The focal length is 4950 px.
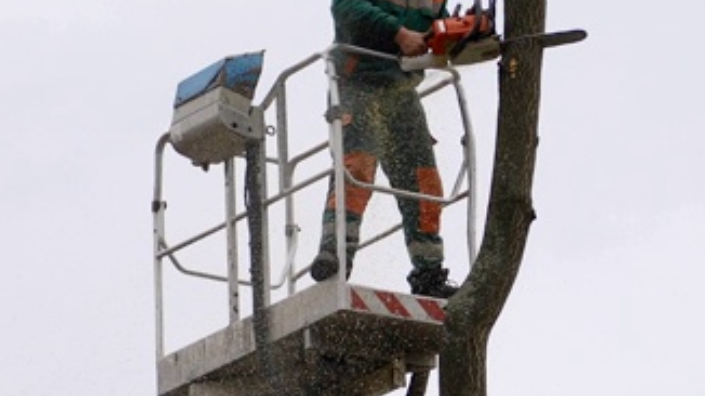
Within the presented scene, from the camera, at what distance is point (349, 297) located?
19385 millimetres

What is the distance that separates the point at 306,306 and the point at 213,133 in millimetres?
1535

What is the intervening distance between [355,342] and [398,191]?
32.2 inches

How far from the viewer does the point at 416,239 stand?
20767 mm

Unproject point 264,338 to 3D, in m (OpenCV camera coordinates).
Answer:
(-0.35, 0.57, 19.97)

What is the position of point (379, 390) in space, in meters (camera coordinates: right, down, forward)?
(0.11, 0.79, 20.23)

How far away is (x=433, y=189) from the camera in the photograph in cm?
2106

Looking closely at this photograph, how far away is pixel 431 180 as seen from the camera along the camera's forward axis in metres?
21.1

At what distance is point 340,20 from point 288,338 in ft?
4.91

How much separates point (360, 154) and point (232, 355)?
39.7 inches

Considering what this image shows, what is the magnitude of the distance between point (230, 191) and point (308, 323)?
1910mm

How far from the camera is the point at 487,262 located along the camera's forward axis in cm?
1754

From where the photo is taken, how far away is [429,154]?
2111 cm

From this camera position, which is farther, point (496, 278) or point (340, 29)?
point (340, 29)

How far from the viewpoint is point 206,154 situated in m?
21.2

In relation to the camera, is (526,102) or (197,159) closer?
(526,102)

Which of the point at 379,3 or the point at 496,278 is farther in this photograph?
the point at 379,3

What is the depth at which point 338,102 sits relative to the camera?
65.8ft

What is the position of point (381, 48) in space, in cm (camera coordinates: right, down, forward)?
(12, -62, 2048)

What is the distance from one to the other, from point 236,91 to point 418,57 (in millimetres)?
1327

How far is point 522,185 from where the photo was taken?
17709mm
